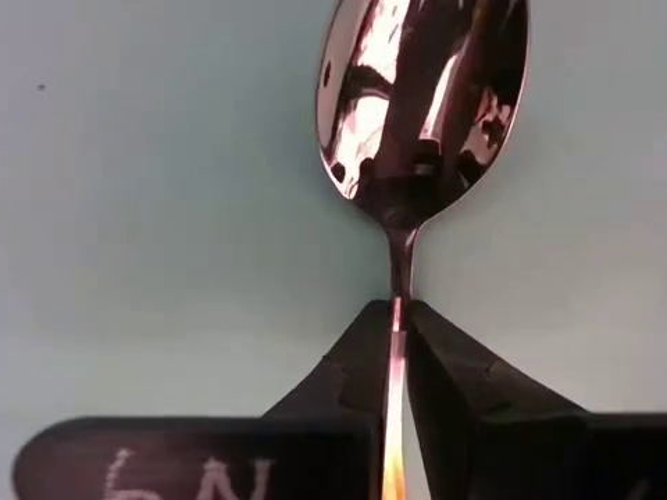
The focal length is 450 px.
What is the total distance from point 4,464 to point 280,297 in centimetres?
11.0

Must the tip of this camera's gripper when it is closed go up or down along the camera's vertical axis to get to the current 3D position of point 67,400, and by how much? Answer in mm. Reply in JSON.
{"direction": "down", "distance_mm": 23}

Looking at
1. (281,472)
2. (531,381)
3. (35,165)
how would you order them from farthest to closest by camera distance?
(35,165), (531,381), (281,472)

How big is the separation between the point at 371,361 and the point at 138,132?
0.198 ft

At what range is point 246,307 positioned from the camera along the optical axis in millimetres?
107

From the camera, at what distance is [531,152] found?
0.274 feet

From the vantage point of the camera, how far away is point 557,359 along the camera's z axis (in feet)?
0.357

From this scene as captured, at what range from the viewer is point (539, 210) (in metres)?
0.089

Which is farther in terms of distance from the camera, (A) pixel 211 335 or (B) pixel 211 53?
(A) pixel 211 335

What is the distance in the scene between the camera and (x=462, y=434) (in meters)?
0.066

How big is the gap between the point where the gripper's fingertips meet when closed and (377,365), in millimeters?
38

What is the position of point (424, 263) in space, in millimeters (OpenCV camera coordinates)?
(20, 3, 97)

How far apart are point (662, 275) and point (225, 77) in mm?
100

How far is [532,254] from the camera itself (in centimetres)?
9.5

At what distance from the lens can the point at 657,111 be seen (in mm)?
78

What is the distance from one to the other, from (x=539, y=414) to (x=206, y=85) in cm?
7.5

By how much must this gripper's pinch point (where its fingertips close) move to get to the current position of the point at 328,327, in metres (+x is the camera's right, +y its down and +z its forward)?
(-0.019, 0.001, 0.000)

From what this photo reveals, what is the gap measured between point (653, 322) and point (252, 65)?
0.344ft

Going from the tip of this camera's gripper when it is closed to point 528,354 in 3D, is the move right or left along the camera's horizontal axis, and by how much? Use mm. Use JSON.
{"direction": "right", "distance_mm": 30}

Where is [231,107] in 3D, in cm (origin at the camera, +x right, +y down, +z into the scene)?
(-1.9, -2.6, 8.4)

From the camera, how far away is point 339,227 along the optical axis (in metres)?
0.095

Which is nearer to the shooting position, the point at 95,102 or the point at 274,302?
the point at 95,102

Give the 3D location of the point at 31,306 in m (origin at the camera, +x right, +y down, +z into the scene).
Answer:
(-0.071, 0.013, 0.110)

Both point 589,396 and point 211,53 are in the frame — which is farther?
point 589,396

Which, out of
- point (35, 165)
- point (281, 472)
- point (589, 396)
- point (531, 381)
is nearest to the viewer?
point (281, 472)

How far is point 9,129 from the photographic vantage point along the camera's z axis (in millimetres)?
89
